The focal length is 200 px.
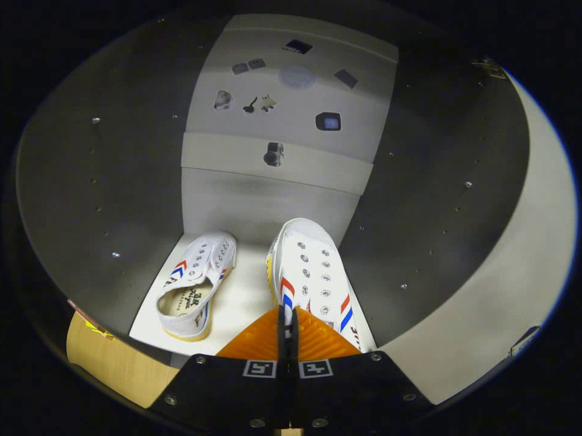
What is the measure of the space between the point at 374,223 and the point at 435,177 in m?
0.149

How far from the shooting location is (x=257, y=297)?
28.4cm

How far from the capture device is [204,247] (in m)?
0.289

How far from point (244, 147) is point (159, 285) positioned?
29.4 centimetres

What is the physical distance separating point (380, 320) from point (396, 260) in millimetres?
111

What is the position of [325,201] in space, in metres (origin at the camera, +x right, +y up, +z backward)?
(0.067, 0.035, -0.375)

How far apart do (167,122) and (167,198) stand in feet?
0.469

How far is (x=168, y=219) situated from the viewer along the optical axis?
0.982 feet

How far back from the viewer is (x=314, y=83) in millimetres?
266

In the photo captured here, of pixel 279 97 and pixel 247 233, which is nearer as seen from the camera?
pixel 279 97

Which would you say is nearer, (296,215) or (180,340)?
(180,340)

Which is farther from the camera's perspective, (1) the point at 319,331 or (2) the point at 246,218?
(2) the point at 246,218

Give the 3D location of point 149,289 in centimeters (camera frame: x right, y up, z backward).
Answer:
(-21.9, -12.5, -23.1)

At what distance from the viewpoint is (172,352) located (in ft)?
0.510

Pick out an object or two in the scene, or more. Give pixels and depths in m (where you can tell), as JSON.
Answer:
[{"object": "pale back wall", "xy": [284, 181], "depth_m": 0.348}, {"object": "open door", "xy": [515, 273]}, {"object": "cabinet shelf", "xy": [242, 296], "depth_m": 0.278}]

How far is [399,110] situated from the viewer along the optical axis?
0.260 m

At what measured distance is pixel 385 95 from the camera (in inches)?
10.87

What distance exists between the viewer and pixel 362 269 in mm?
332
